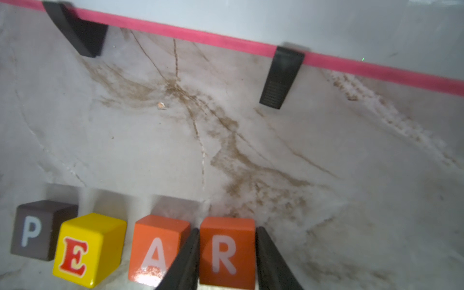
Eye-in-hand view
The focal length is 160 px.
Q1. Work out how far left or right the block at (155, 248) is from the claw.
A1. 41 millimeters to the left, more or less.

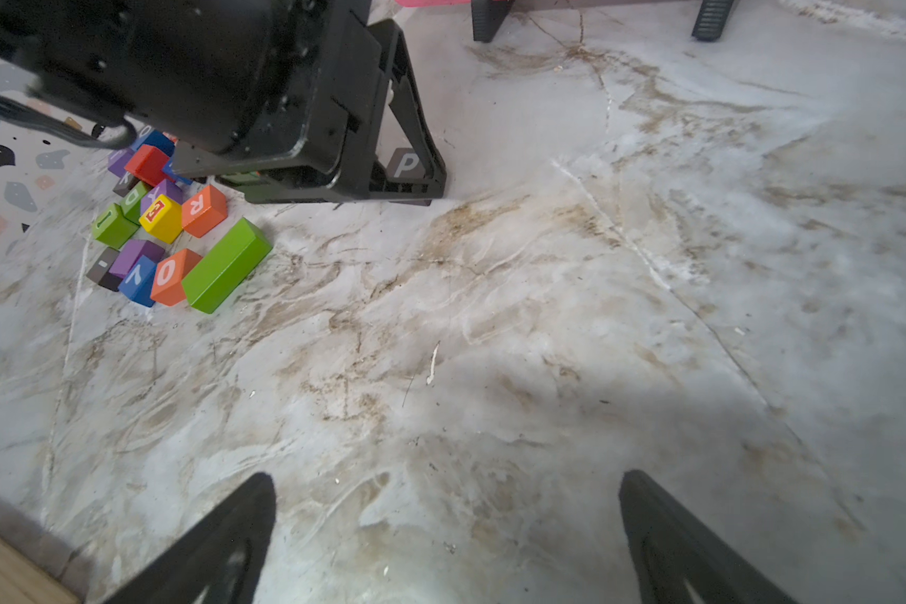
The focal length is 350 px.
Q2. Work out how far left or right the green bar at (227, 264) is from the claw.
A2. 148 millimeters to the left, more or less.

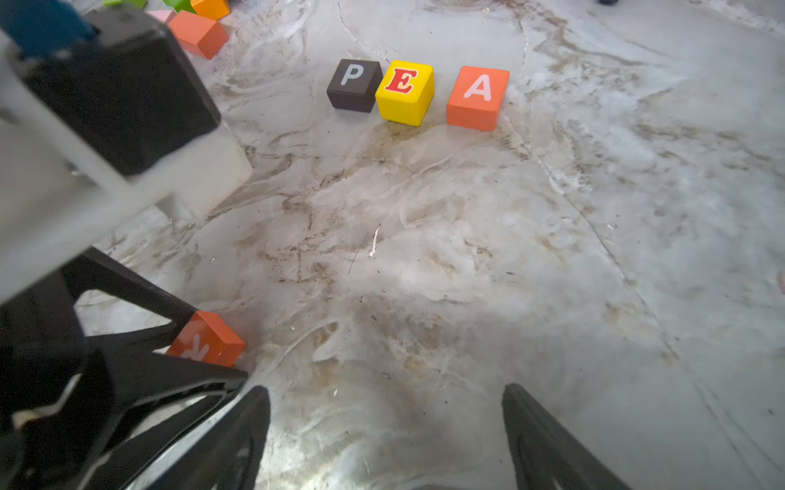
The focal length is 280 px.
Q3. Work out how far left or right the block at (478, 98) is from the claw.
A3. 51 millimeters to the right, more or less.

